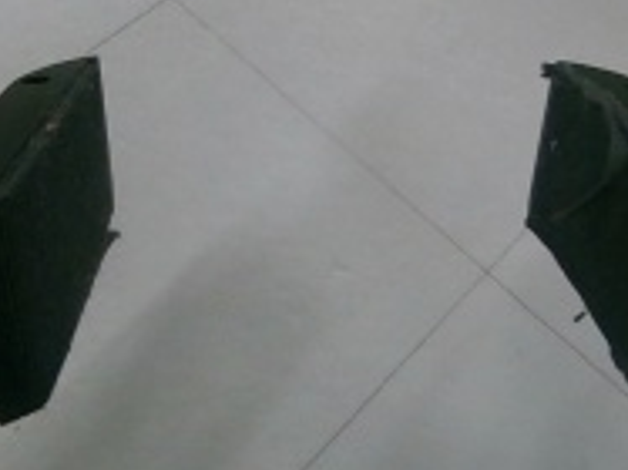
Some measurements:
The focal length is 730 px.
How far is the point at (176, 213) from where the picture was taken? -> Around 14.2 cm.
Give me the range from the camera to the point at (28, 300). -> Around 8.0 cm.
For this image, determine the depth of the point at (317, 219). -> Around 14.4 cm.
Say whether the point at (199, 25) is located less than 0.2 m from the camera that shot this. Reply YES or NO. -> YES.
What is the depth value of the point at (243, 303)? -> Around 13.6 cm.
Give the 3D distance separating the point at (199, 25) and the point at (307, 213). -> Around 5.1 cm.
